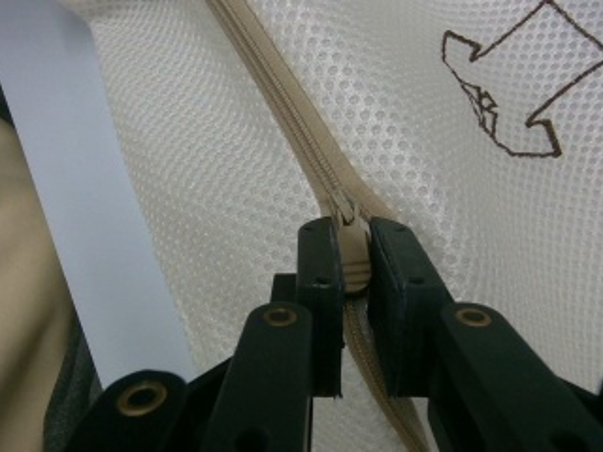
**Question:** Find the brown outline drawing. Give the pixel, then the depth in centimetres.
**Answer:** (519, 85), 14.7 cm

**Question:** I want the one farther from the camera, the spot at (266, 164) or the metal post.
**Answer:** I'd need a view that shows the metal post, and this one doesn't.

**Question:** Which has the lower depth value, the spot at (360, 74) or the spot at (198, 91)?
**Answer:** The spot at (360, 74).

**Question:** Please tell me the depth of the spot at (74, 274) as seen from the camera.
**Answer:** 15.6 cm.

